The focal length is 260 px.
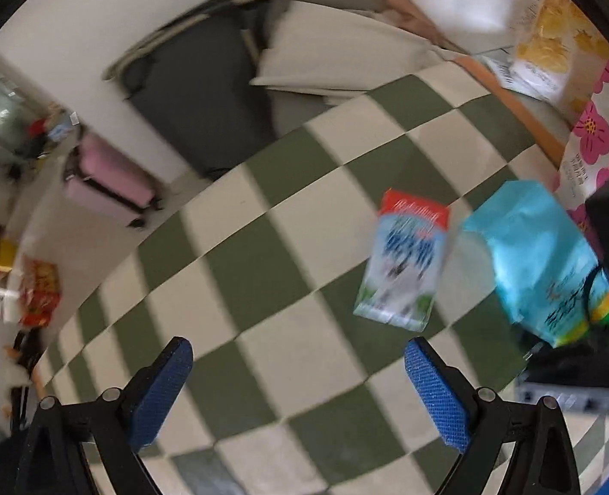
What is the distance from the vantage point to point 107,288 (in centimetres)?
25.1

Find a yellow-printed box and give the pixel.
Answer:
(549, 53)

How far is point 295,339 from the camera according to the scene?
0.20 meters

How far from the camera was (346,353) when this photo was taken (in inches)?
7.41

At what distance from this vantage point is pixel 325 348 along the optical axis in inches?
7.58

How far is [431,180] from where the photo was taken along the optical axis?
8.45 inches

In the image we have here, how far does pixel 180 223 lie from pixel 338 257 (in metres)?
0.17

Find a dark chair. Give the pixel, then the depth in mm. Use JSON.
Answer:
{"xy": [201, 100], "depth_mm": 708}

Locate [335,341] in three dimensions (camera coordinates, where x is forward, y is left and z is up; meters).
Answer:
(0.192, -0.024, -0.072)

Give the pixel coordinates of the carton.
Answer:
(407,263)

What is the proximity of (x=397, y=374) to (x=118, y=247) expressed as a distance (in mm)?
1487

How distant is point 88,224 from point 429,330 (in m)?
1.94

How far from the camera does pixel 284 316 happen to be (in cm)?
20.6

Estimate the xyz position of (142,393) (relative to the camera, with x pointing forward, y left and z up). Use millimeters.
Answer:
(66, 54, -48)

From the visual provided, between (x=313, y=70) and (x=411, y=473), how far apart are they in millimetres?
741

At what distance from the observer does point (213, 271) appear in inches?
9.01

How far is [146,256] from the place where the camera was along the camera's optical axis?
9.84 inches

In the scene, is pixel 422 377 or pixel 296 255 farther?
pixel 296 255

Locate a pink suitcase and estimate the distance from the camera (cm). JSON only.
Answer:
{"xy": [111, 186], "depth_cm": 93.2}

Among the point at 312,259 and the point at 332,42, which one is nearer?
the point at 312,259

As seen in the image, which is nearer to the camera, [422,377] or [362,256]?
[422,377]
